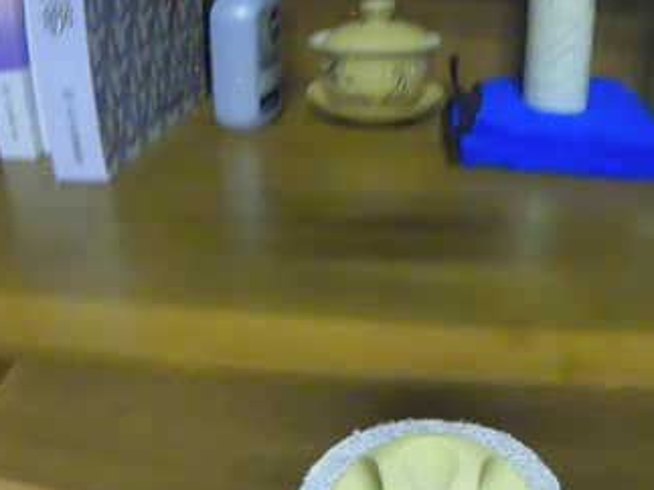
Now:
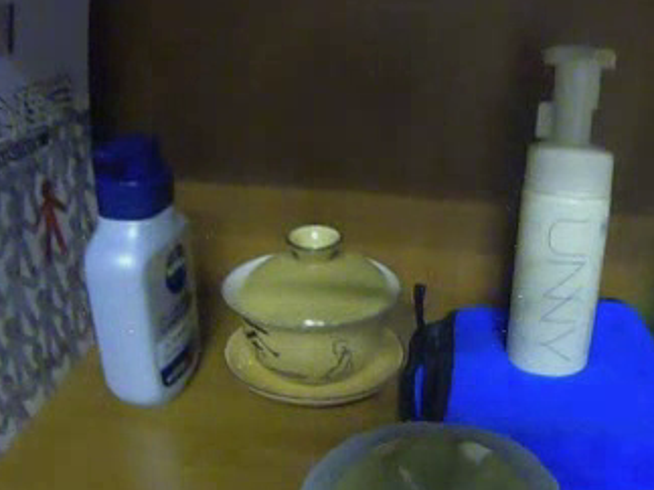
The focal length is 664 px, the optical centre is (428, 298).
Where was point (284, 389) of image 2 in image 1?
[353, 111]
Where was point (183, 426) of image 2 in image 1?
[273, 142]
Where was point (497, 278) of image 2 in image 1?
[513, 52]
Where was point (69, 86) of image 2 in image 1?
out of view
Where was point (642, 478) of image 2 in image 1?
[628, 168]
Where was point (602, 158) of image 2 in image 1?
out of view
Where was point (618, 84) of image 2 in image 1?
out of view
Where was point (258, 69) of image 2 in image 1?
out of view
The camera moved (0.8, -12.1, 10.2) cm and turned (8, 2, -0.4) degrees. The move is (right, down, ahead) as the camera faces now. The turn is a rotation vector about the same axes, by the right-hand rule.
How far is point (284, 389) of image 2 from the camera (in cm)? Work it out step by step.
Match in image 1: (353, 111)
Lens distortion: too large to triangulate
Estimated depth ≈ 29.7 cm
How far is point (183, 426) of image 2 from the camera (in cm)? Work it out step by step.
Match in image 1: (273, 142)
Lens distortion: too large to triangulate
Estimated depth ≈ 28.5 cm
